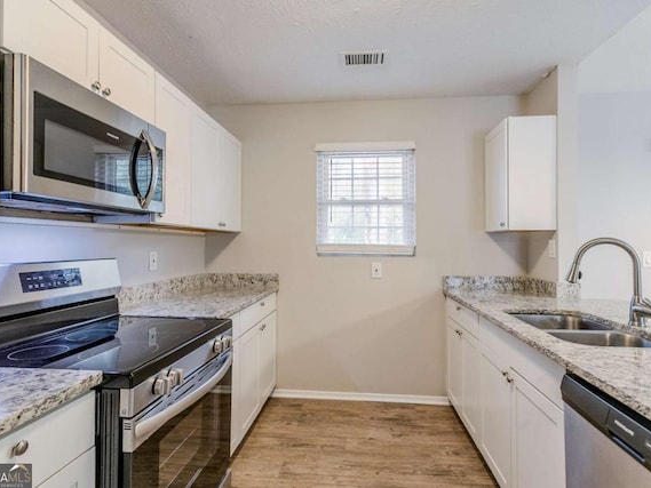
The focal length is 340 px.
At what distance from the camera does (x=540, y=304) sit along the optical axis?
208 cm

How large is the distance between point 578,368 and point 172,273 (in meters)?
2.34

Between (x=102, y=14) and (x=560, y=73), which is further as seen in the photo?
(x=560, y=73)

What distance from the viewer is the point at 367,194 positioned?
289 cm

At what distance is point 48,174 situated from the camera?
105 centimetres

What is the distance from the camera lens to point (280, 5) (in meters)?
1.71

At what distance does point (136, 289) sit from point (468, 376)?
2101 millimetres

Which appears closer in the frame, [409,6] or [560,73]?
[409,6]

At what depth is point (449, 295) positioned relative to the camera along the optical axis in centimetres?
261

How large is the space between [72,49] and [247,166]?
1739mm

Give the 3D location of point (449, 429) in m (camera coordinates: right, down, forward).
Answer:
(0.85, 1.28, 2.38)

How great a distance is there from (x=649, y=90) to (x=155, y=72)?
341 cm

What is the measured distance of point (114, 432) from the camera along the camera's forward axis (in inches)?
37.5

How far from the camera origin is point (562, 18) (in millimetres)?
1813

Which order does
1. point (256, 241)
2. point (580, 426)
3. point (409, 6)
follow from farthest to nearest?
point (256, 241), point (409, 6), point (580, 426)

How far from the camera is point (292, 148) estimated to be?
2.90m

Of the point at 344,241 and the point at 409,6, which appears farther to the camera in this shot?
the point at 344,241

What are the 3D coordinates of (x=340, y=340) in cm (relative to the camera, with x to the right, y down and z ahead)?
(12, 80, 285)

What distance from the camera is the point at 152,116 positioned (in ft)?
5.53

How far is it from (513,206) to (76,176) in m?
2.41

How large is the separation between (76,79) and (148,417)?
118 cm

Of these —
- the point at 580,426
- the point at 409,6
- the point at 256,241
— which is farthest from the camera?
the point at 256,241

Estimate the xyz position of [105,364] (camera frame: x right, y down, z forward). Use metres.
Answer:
(-0.66, 0.36, 1.03)
